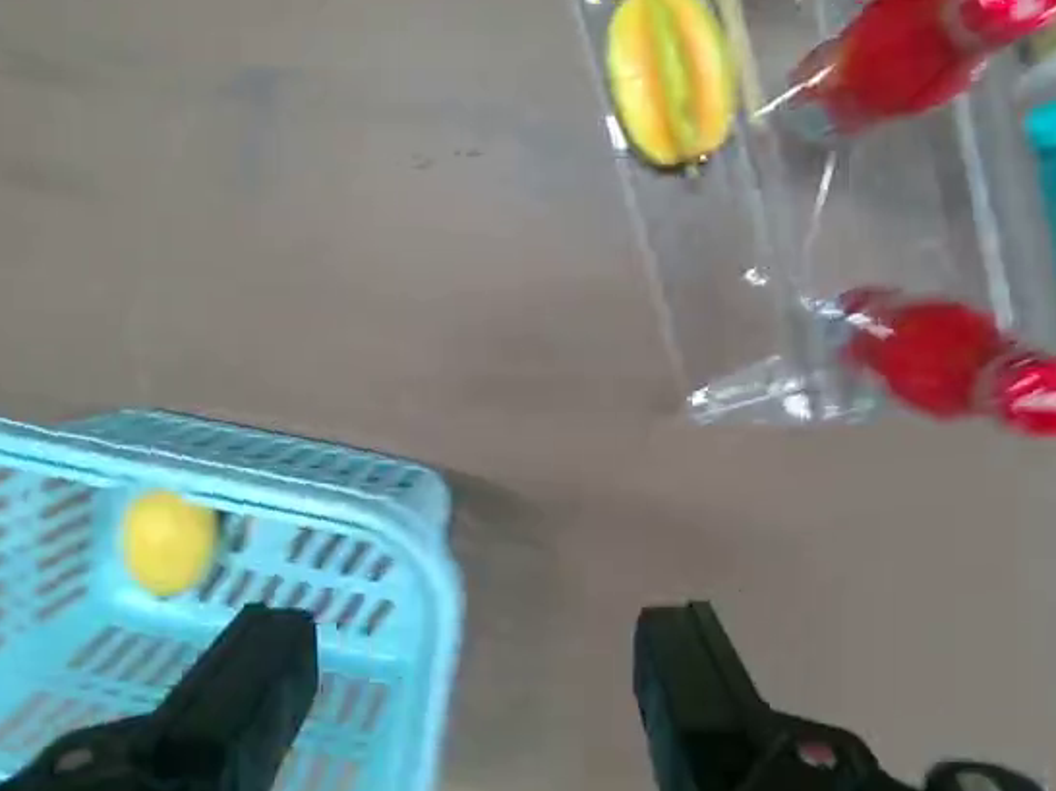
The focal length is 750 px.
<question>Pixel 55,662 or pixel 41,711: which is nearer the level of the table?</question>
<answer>pixel 55,662</answer>
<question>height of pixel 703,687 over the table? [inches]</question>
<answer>16 inches</answer>
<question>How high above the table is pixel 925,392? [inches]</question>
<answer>8 inches</answer>
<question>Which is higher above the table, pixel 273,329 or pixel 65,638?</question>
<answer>pixel 65,638</answer>
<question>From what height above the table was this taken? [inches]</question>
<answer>20 inches</answer>
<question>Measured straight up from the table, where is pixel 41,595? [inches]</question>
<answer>3 inches</answer>
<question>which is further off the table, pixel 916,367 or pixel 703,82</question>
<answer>pixel 916,367</answer>
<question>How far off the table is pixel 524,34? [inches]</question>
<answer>0 inches</answer>
